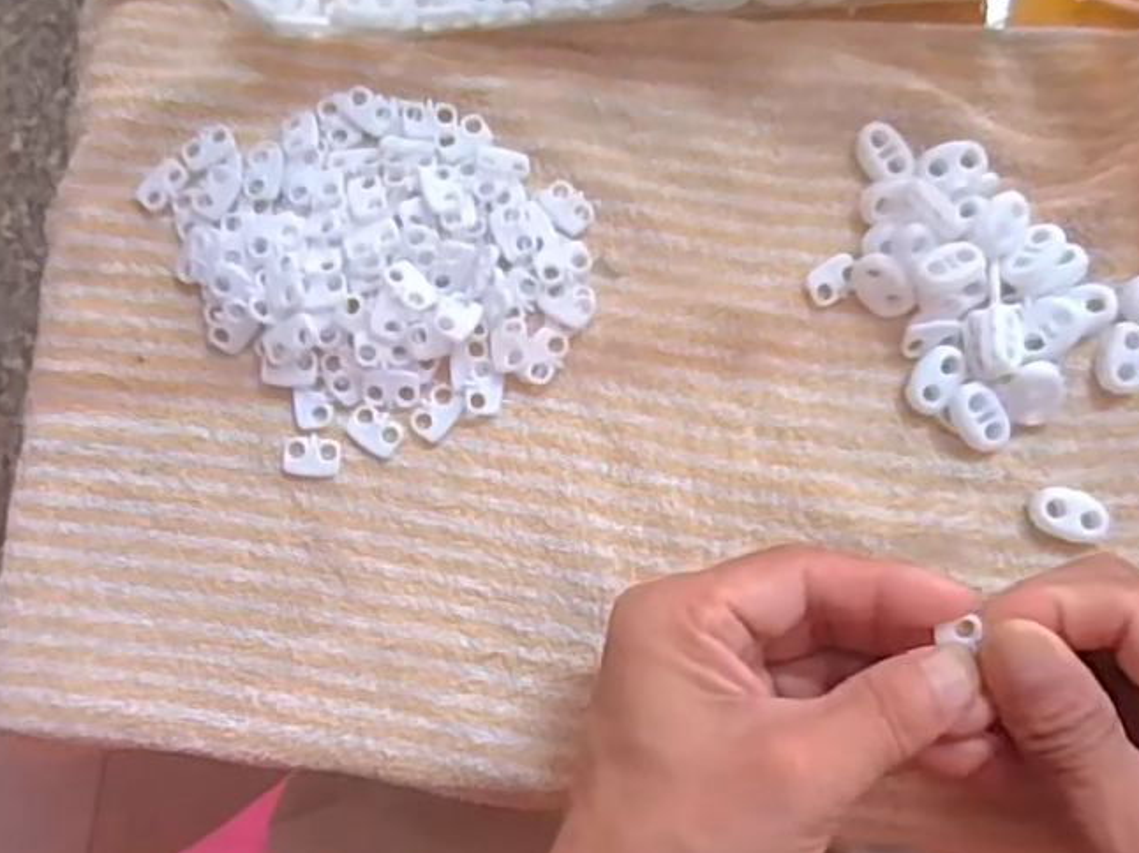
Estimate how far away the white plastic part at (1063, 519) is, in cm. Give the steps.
Edge pixels: (1028, 502), (1110, 527)
True size ≈ 2.6 cm
Size in the image = sqrt((1110 - 1028)^2 + (527 - 502)^2) = 86 px
Focal length ≈ 990 px
Distance = focal length * true size / size in the image = 990 * 2.6 / 86 = 29.9 cm
